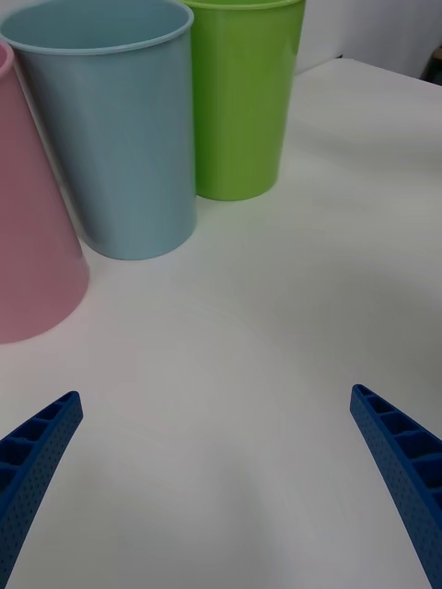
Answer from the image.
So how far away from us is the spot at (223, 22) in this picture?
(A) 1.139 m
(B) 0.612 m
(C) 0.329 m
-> (C)
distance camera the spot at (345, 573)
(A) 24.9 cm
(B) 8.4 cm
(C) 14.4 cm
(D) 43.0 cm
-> (A)
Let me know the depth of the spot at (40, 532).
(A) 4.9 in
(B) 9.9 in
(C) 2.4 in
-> (B)
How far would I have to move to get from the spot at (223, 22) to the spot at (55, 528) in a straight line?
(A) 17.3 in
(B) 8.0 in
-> (A)
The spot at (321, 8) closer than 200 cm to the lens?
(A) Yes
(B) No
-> (A)
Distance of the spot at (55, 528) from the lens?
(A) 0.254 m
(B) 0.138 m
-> (A)
